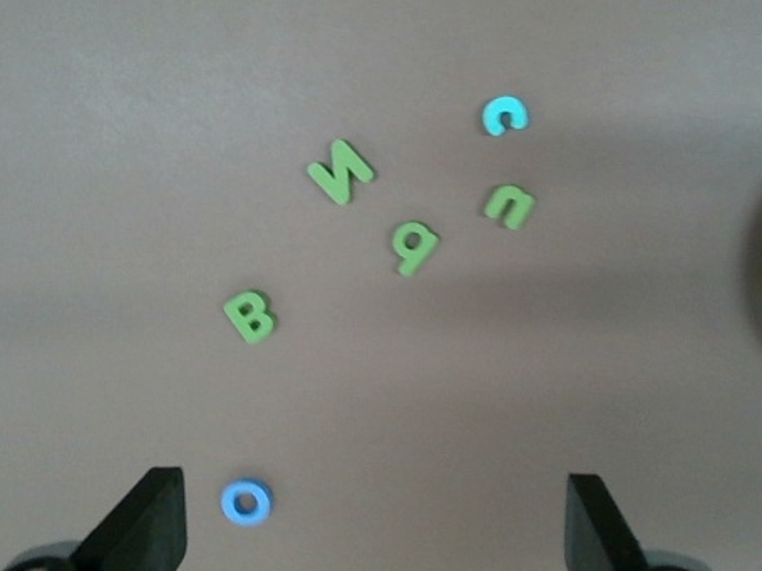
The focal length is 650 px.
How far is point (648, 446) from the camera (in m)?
0.449
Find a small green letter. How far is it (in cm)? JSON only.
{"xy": [414, 240], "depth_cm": 41.4}
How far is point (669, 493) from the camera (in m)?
0.456
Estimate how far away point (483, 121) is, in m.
0.401
